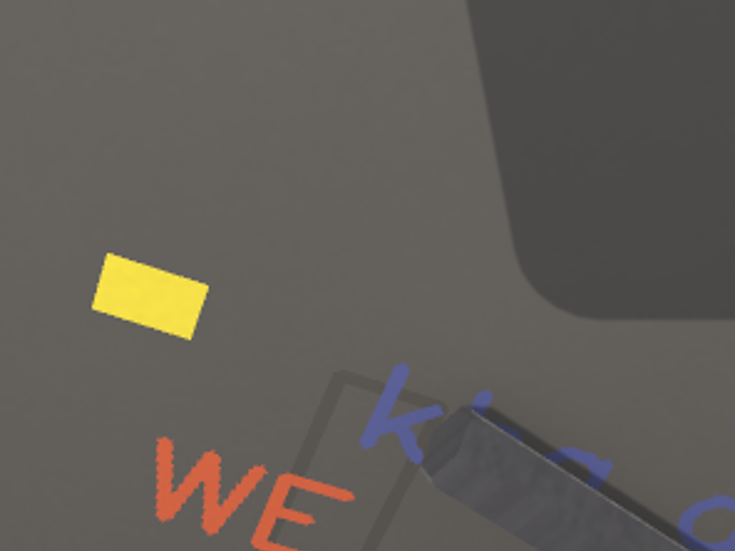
the book seen at (550, 224) depth (from camera): 7 cm
the spot at pixel (40, 244) depth: 8 cm
the spot at pixel (26, 477) z-depth: 9 cm
the spot at pixel (135, 90) distance from viewpoint: 7 cm
